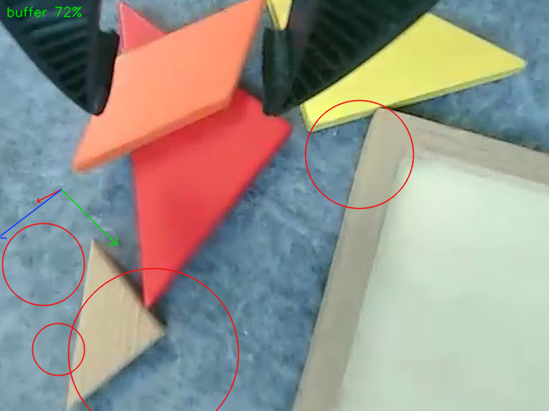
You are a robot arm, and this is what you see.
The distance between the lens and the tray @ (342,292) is 15.5 centimeters.
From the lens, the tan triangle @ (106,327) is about 15.1 centimeters away.
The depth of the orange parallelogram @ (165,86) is 15.3 centimeters.
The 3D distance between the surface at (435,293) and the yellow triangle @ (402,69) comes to 6.8 centimeters.
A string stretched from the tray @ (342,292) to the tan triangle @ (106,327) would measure 6.9 centimeters.
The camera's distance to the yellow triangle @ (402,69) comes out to 16.6 centimeters.
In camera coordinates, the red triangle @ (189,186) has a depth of 15.7 centimeters.
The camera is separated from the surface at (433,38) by 16.8 centimeters.
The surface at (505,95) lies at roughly 17.6 centimeters from the camera.
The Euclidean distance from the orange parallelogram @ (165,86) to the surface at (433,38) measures 8.3 centimeters.
